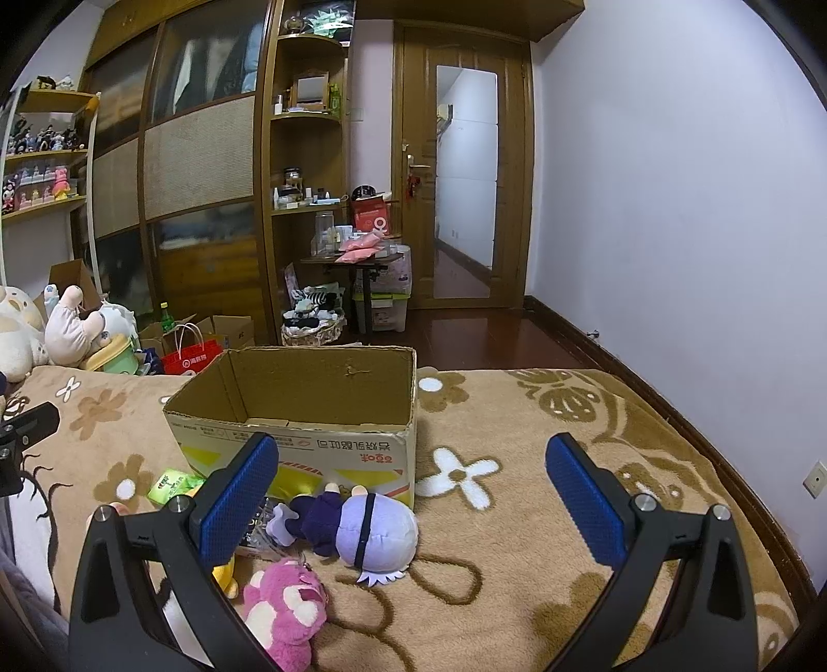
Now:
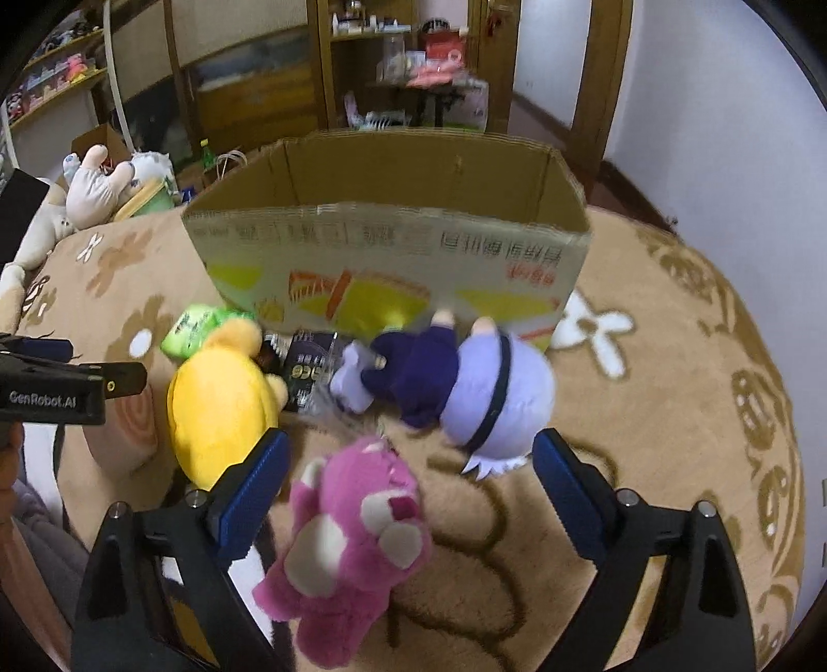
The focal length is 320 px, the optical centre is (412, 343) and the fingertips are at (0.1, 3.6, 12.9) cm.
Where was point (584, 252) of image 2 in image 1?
[404, 439]
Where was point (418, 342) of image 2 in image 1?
[315, 502]
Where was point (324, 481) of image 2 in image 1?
[262, 582]
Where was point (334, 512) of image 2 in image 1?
[268, 598]
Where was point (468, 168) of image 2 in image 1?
[355, 372]
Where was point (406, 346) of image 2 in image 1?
[308, 504]
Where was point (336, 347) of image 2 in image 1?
[268, 506]
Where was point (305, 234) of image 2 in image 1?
[243, 437]
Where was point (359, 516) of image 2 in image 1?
[282, 599]
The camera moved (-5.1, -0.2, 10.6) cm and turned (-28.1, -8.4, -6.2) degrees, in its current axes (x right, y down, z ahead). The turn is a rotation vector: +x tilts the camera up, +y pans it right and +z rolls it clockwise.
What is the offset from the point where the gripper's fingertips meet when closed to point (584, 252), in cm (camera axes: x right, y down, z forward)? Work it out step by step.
In image 1: (404, 439)
Lens distortion: too large to triangulate
Depth by eye ~ 12.7 cm
Right of the camera ~ 7.9 cm
Down from the camera ~ -4.2 cm
From the fingertips = (right, down, depth) - fingertips = (7.9, -4.2, 12.7) - (0.1, 3.6, 12.9) = (7.8, -7.8, -0.2) cm
Between the fingers? no
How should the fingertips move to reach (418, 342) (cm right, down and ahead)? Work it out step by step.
In image 1: (315, 502)
Lens distortion: too large to triangulate
Depth by eye ~ 16.4 cm
Right of the camera = (x - centre x) * depth / focal length = (418 - 412) * 16.4 / 320 = 0.3 cm
Down from the camera = (y - centre y) * depth / focal length = (342 - 343) * 16.4 / 320 = -0.1 cm
From the fingertips = (right, down, depth) - fingertips = (0.3, -0.1, 16.4) - (0.1, 3.6, 12.9) = (0.2, -3.7, 3.5) cm
Between the fingers? no
